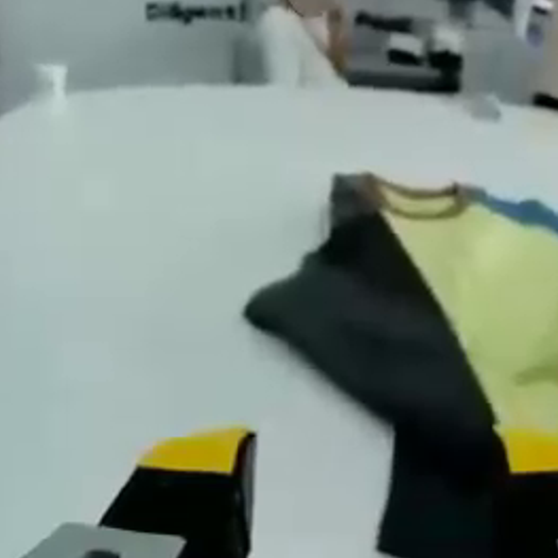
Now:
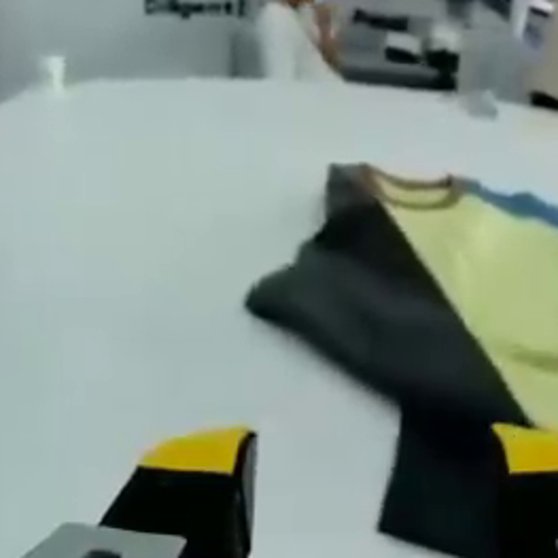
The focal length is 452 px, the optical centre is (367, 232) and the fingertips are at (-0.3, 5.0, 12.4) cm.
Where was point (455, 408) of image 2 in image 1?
[451, 428]
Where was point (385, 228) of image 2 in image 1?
[385, 239]
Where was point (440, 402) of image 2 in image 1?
[436, 421]
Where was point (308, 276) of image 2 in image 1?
[309, 291]
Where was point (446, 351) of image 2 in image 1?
[442, 368]
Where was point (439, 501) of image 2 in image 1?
[433, 521]
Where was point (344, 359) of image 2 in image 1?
[341, 378]
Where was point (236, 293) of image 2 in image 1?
[235, 303]
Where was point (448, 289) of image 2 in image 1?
[447, 303]
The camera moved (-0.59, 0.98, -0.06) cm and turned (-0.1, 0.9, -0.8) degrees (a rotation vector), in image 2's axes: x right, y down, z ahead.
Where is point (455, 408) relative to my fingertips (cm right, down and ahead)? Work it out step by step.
In image 1: (451, 428)
Lens distortion: too large to triangulate
Depth by eye ≈ 21.8 cm
Right of the camera ≈ 4.6 cm
Down from the camera ≈ 9.1 cm
Offset = (right, down, depth) - fingertips = (4.6, 9.1, 21.8) - (-0.3, 5.0, 12.4) = (4.9, 4.1, 9.4) cm
If I closed now, would that point be between the fingertips? no
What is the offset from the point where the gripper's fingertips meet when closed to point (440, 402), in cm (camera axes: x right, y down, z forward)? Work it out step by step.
In image 1: (436, 421)
Lens distortion: too large to triangulate
Depth by eye ≈ 22.2 cm
Right of the camera ≈ 3.8 cm
Down from the camera ≈ 8.8 cm
Offset = (right, down, depth) - fingertips = (3.8, 8.8, 22.2) - (-0.3, 5.0, 12.4) = (4.1, 3.8, 9.8) cm
If I closed now, would that point be between the fingertips? no
